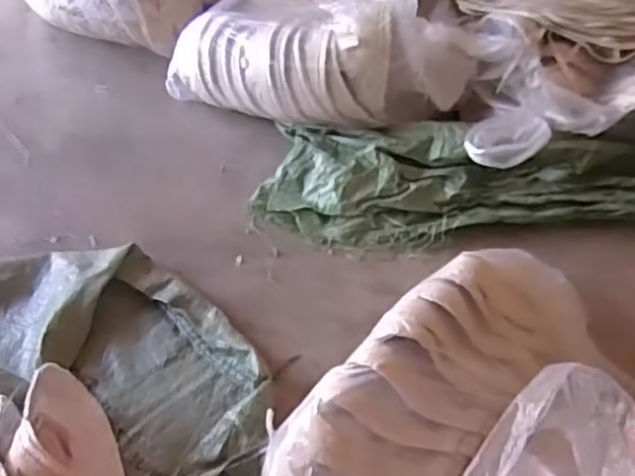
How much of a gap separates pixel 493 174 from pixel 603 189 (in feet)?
0.548

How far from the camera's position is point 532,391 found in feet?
2.016

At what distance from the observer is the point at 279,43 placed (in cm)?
104.2

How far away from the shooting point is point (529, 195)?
108.7cm

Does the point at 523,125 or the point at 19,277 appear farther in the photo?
the point at 523,125

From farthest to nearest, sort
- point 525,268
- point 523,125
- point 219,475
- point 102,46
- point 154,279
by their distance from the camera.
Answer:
1. point 102,46
2. point 523,125
3. point 154,279
4. point 525,268
5. point 219,475

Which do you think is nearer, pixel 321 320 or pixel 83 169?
pixel 321 320

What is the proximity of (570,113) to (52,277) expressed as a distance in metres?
0.781

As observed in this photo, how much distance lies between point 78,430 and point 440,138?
0.674m

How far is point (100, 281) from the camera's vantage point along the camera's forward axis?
884 mm

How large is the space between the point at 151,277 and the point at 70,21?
0.554 metres

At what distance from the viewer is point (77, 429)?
76.8 cm

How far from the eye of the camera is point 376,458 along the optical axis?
2.213 ft

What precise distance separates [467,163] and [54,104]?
0.705 m

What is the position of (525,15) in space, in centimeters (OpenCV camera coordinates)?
(31.7, -33.9, 106.8)

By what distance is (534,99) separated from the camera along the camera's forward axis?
3.464 feet

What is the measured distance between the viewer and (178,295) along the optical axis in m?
0.889

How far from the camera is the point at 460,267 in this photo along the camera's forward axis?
0.741m

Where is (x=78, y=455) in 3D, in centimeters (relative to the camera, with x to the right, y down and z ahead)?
(-26.8, 24.4, 74.8)

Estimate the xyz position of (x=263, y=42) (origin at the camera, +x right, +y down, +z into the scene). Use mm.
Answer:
(-84, -299, 1053)

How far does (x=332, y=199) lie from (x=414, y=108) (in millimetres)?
222

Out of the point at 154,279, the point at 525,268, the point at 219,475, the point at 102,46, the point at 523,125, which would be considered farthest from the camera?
the point at 102,46
